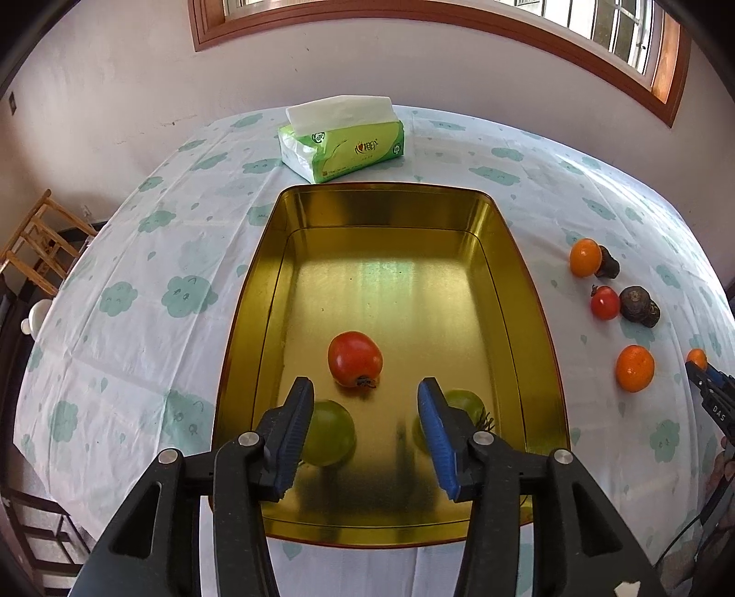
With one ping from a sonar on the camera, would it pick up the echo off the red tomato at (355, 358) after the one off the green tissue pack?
no
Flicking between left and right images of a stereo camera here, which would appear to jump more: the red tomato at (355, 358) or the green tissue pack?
the red tomato
